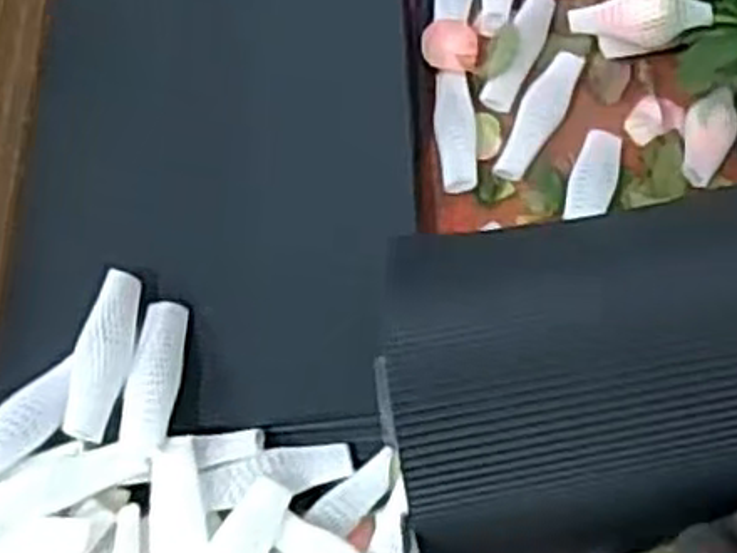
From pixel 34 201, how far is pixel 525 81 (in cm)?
28.7

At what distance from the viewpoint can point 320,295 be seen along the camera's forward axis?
0.576 metres

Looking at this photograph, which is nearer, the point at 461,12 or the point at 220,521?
the point at 220,521

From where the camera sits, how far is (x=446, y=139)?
625mm

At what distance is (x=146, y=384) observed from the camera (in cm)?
54.0

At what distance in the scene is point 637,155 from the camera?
1.989 feet

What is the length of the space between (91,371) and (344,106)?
0.205 meters

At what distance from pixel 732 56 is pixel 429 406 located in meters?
0.323

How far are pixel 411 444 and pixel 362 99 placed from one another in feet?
1.057

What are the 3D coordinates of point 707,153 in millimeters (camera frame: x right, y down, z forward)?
(198, -72, 593)

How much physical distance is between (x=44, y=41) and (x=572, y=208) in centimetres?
33.0

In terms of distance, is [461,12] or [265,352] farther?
[461,12]

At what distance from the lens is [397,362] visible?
1.164ft

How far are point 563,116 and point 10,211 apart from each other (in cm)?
31.5

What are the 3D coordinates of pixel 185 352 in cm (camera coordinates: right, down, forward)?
(-8.9, 3.7, 55.8)

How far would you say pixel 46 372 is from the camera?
1.784ft

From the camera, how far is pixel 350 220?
23.44 inches

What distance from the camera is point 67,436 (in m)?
0.533

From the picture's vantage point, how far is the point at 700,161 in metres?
0.592

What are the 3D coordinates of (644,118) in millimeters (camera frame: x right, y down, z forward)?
(170, -98, 631)
